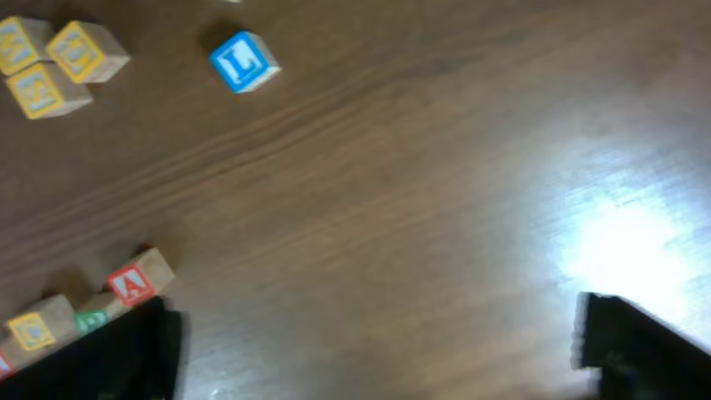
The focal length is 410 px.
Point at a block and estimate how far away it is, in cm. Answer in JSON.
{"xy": [84, 49], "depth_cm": 27.6}
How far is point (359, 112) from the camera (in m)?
0.309
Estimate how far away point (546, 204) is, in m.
0.318
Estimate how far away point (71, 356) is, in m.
0.064
